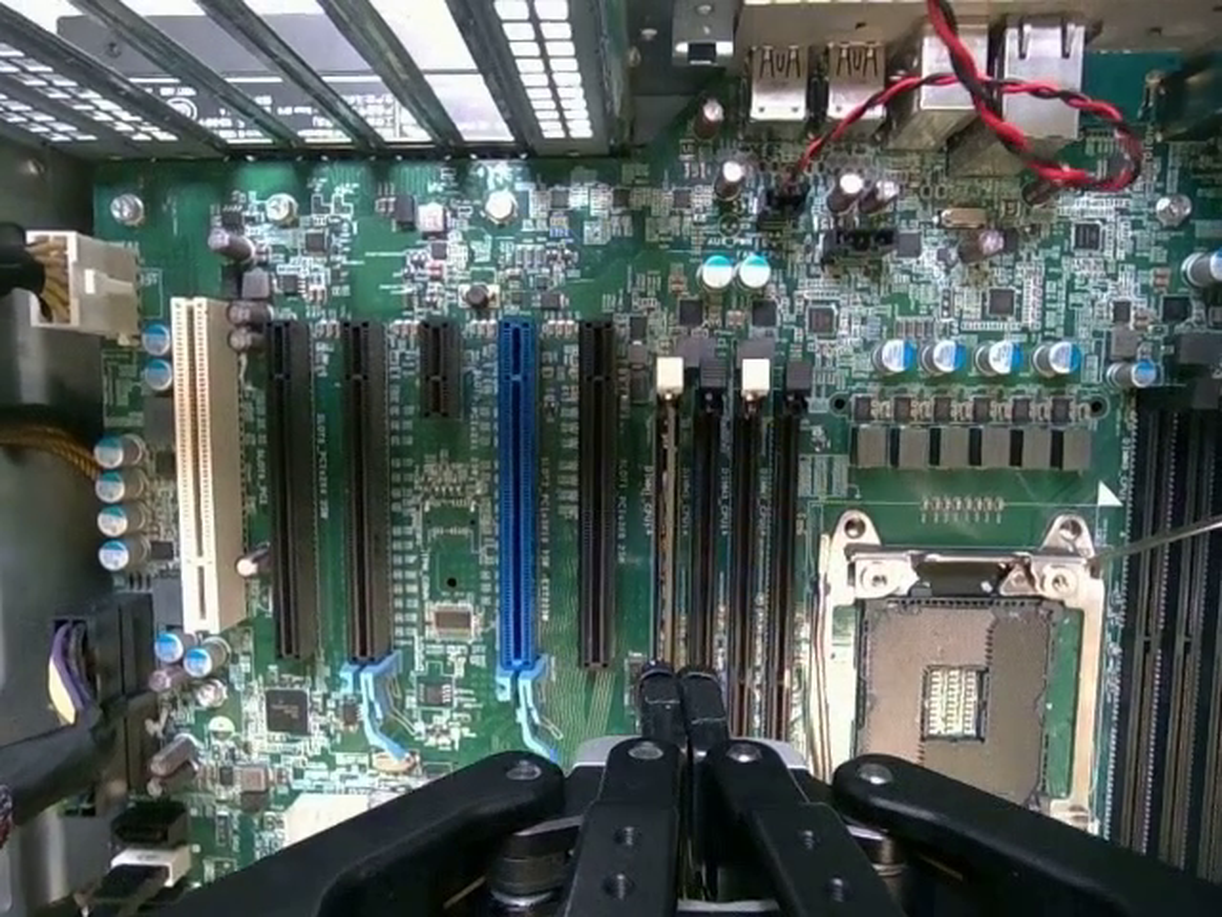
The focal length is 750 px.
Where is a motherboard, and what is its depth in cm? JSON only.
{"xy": [503, 434], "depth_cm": 19.1}
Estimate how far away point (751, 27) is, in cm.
16.3
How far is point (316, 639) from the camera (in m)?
0.203
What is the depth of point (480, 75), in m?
0.150
